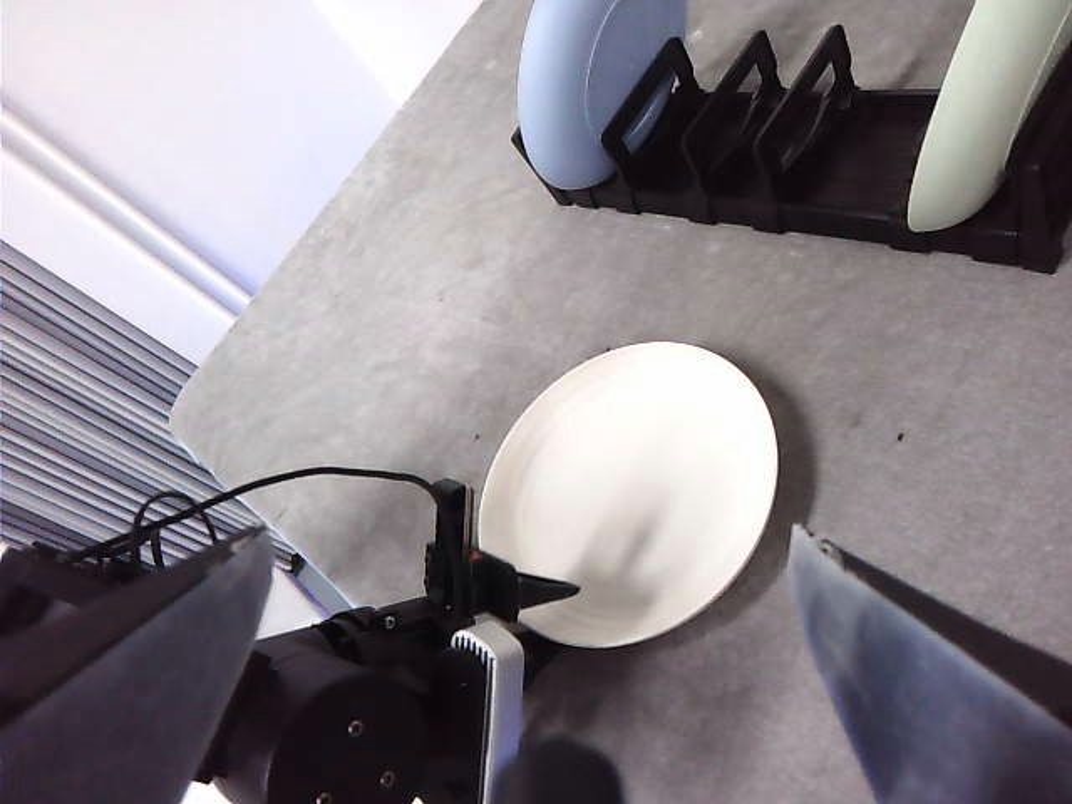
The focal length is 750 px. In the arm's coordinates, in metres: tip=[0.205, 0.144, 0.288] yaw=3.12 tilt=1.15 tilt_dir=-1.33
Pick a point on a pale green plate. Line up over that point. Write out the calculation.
Pale green plate: at (989, 99)
Spot straight below the gripper: below the picture
Error right in the picture ≈ 0.138 m
Error up in the picture ≈ 0.230 m
Picture right, in the arm's axes = (cos(yaw), sin(yaw)) = (cos(3.12), sin(3.12)) = (-1.000, 0.022)
Picture up, in the arm's axes = (-sin(yaw), cos(yaw)) = (-0.022, -1.000)
Move = error right · picture right + error up · picture up = 0.138 · (-1.000, 0.022) + 0.230 · (-0.022, -1.000) = (-0.143, -0.227) m
Goal = tip + move = (0.205, 0.144) + (-0.143, -0.227) = (0.062, -0.083) m
Distance to move = √((-0.143)² + (-0.227)²) = 0.268 m
Already lined up (within 0.02 m)? 0.268 ≥ 0.02, so no
